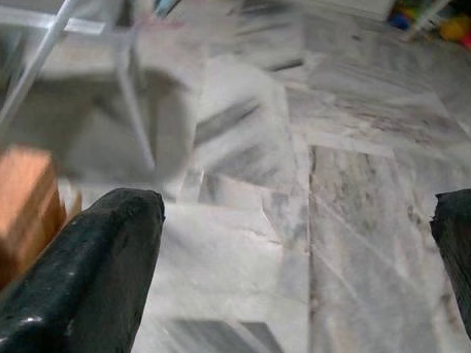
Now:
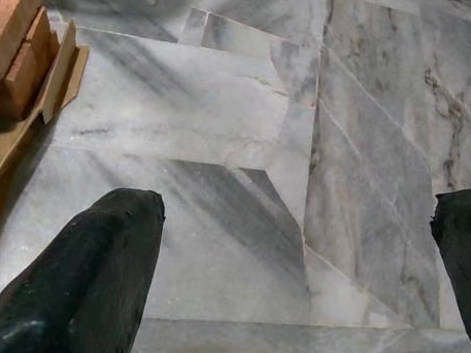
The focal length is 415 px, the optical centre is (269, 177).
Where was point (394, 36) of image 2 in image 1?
[374, 178]
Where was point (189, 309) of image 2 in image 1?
out of view
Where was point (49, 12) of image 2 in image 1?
[60, 185]
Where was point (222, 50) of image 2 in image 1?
[217, 206]
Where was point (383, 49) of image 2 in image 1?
[366, 191]
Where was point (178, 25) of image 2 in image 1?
[176, 186]
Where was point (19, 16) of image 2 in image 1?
[33, 195]
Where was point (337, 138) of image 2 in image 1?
[333, 282]
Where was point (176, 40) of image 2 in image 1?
[175, 200]
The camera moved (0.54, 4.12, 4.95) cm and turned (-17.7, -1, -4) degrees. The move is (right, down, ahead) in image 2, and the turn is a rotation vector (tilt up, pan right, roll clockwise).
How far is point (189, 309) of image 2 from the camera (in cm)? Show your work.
Match in image 1: out of view, so can't triangulate
Depth ≈ 72.4 cm
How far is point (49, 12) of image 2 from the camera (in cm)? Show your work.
Match in image 1: (60, 185)
Lens distortion: small
With the camera's turn undone = (60, 185) rotated by (17.7, 1, 4) degrees = (64, 39)
Shift in y = 39 − 12 = 27 px
Pixels from centre = 39 − 177 = -138 px
Depth = (focal length × move down − pixels from centre × move ahead) / shift = (415 × 4.12 − (-138) × 4.95) / 27 = (1709.8 − (-683.1)) / 27 = 2392.9 / 27 = 88.6 cm
